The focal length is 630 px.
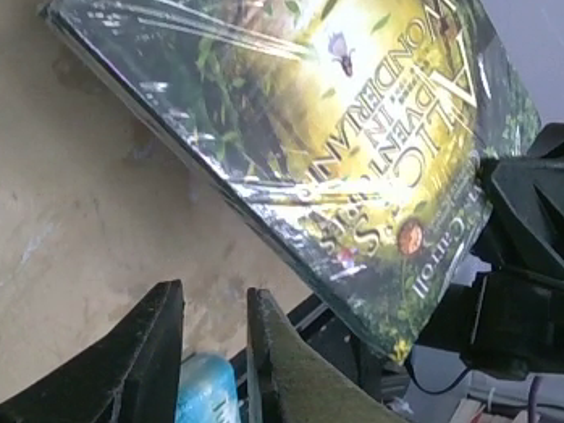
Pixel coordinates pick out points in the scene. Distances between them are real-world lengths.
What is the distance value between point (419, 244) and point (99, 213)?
0.144 metres

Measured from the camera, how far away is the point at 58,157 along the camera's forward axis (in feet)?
0.844

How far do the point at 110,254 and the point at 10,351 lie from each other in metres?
0.063

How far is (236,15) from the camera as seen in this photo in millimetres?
212

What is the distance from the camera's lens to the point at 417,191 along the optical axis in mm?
281

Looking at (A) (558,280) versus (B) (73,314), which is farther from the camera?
(A) (558,280)

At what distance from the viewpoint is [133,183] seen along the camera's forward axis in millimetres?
297

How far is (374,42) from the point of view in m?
0.251

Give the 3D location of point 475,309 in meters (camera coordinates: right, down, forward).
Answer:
(0.165, 0.083, 0.551)

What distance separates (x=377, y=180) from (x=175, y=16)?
0.362 feet

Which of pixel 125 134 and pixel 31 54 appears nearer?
pixel 31 54

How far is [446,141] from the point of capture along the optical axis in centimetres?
28.7

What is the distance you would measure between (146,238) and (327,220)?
0.337ft

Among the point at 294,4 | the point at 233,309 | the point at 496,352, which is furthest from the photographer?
the point at 496,352

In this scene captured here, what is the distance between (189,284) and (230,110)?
15.1 cm

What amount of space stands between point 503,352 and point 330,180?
35.4 centimetres

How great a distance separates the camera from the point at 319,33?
0.234m

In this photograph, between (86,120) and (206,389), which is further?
(206,389)

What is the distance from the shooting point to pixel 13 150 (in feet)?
0.781

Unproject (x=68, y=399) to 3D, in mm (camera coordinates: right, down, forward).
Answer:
(-27, 24, 78)

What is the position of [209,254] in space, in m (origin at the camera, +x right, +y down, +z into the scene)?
(-0.041, 0.024, 0.355)

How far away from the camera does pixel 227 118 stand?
216 mm

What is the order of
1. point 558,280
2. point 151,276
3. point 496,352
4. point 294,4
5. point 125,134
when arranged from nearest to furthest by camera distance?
1. point 294,4
2. point 125,134
3. point 151,276
4. point 558,280
5. point 496,352
